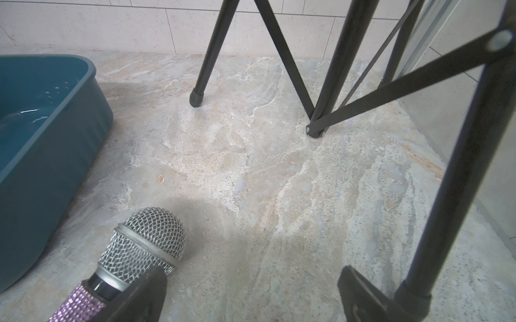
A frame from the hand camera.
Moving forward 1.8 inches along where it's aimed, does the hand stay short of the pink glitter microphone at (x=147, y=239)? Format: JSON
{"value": false}
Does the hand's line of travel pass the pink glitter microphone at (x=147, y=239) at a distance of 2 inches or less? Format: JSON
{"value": false}
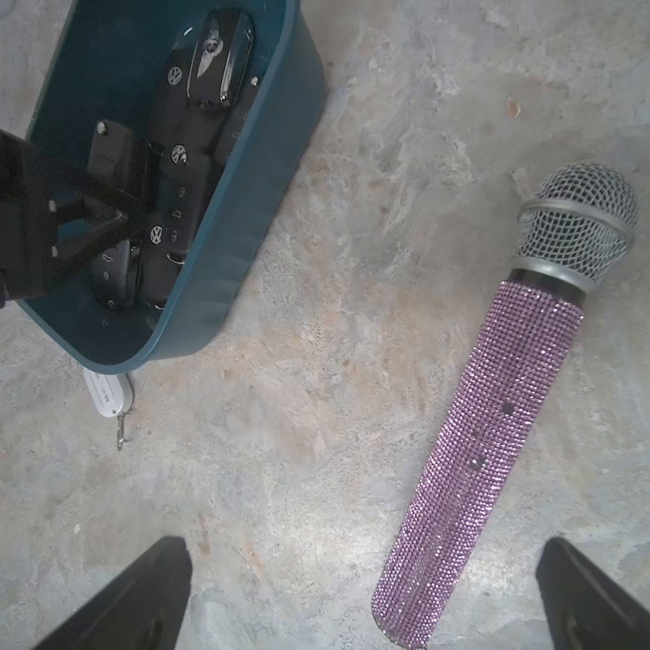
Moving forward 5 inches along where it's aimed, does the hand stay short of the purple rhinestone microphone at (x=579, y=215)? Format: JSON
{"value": false}
